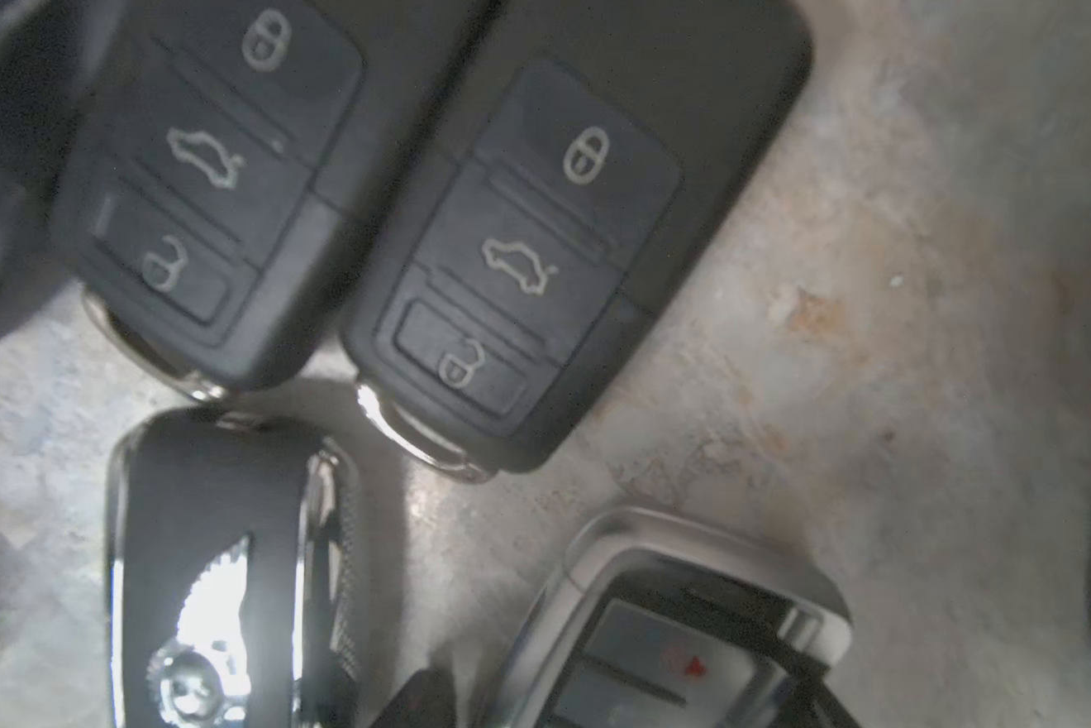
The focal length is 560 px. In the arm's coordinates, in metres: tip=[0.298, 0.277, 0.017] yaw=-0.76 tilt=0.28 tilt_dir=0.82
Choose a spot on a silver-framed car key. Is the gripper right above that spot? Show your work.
Silver-framed car key: at (638, 656)
Going straight down, the gripper lands at: (616, 682)
Error right in the image ≈ 0.002 m
Error up in the image ≈ 0.012 m
Image right, in the arm's axes = (cos(yaw), sin(yaw)) = (cos(-0.76), sin(-0.76)) = (0.725, -0.689)
Image up, in the arm's axes = (-sin(yaw), cos(yaw)) = (0.689, 0.725)
Move = error right · image right + error up · image up = 0.002 · (0.725, -0.689) + 0.012 · (0.689, 0.725) = (0.010, 0.007) m
New position = tip + move = (0.298, 0.277) + (0.010, 0.007) = (0.308, 0.284) m
Distance to move = √(0.010² + 0.007²) = 0.012 m
Lined up (within 0.02 m)? 0.012 < 0.02, so yes
